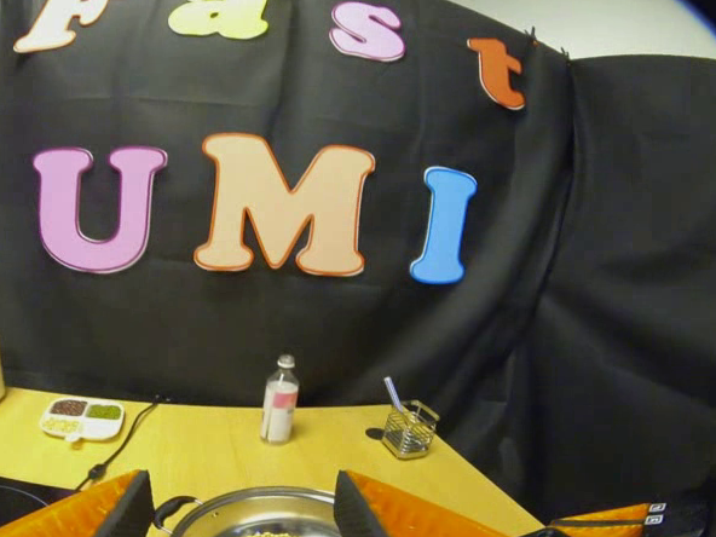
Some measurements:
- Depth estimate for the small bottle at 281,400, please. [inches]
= 24.7
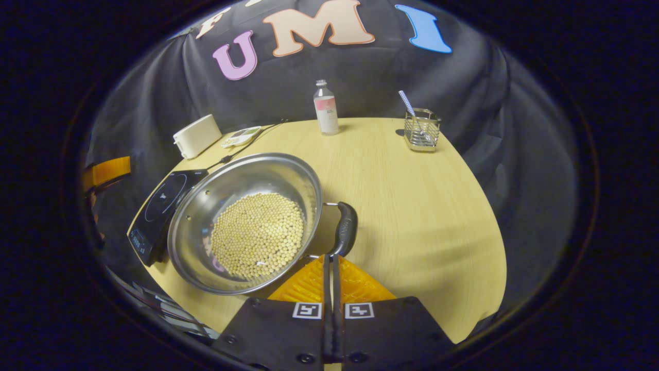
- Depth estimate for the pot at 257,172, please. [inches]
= 11.4
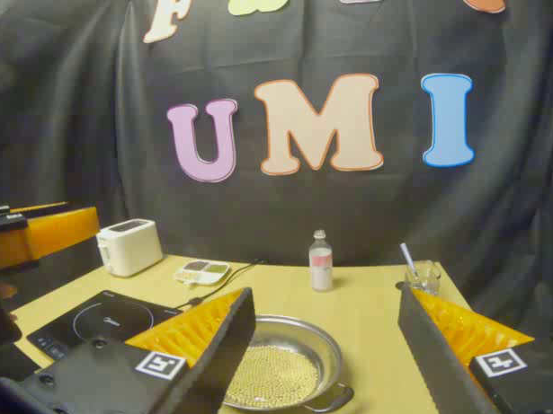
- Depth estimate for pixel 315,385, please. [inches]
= 16.0
